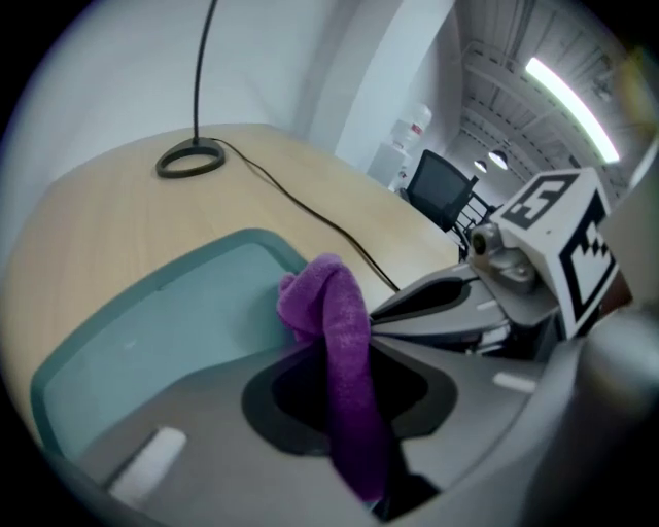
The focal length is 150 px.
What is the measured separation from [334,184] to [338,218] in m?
0.12

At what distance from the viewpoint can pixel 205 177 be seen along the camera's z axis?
0.654 ft

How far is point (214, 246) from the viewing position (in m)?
0.13

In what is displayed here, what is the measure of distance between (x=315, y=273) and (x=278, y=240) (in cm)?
7.3

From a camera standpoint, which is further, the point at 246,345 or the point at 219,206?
the point at 219,206

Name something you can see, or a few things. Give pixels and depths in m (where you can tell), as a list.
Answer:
- tray [155, 330]
- cloth [340, 330]: 0.094 m

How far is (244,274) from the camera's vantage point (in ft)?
0.43

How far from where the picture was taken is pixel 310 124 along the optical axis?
27.11 inches

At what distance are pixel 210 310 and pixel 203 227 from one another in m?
0.10

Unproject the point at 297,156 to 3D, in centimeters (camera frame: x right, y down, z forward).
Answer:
(-10.2, -28.6, 36.8)

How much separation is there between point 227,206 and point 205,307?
0.464 feet

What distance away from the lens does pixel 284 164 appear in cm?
31.5

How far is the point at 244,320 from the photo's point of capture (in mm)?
109

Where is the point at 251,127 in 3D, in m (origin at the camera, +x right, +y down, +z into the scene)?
(-0.362, -0.591, 0.501)

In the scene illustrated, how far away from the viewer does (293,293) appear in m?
0.11

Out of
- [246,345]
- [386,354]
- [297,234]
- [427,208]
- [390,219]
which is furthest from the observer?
[427,208]

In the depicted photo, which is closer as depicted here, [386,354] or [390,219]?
[386,354]

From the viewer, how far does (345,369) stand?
8.3 centimetres
